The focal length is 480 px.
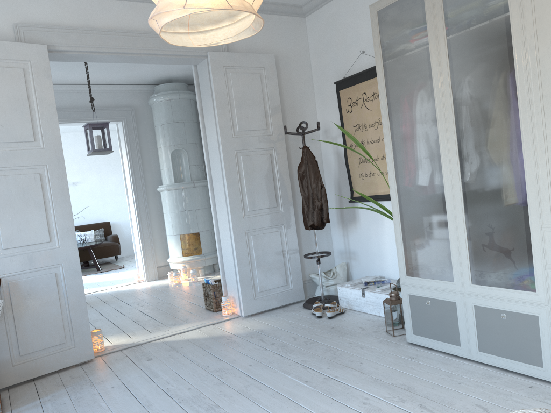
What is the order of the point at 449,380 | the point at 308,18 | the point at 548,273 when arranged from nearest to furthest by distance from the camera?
the point at 548,273 < the point at 449,380 < the point at 308,18

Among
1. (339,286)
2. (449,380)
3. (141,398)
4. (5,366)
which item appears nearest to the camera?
(449,380)

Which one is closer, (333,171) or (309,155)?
(309,155)

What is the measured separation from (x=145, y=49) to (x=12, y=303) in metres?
2.16

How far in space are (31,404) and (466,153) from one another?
4206 millimetres

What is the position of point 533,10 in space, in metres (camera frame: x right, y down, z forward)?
(1.17, -0.93, 2.16)

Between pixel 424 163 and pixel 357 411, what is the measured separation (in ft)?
11.4

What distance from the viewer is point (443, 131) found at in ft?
8.71

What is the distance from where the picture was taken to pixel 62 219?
347cm

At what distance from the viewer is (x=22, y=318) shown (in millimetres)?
3277

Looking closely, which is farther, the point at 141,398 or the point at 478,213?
the point at 478,213

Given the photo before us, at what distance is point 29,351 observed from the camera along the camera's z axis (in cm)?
329

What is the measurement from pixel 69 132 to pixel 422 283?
29.8ft

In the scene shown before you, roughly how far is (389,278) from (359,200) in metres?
0.75

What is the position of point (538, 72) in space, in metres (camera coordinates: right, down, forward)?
(1.20, -0.65, 2.17)

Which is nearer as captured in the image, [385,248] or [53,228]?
[53,228]

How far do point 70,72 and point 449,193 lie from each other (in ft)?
16.2

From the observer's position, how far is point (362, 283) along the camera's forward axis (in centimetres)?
413

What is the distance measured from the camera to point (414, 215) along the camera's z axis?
542 cm

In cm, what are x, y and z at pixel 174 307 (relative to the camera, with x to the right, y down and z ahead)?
(-106, 97, 503)

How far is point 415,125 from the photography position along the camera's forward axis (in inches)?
211

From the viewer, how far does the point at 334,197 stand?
15.5ft

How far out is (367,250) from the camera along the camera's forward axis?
175 inches
